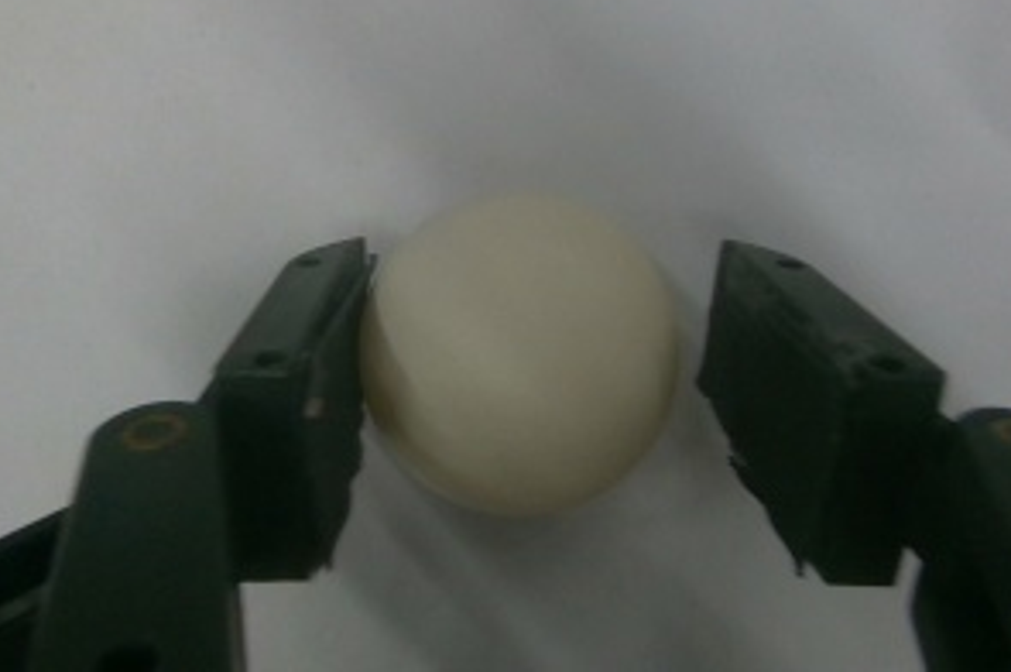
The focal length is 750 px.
1. Grasp planning: width of the smooth cream-white round ball @ (519, 334)?
33 millimeters.
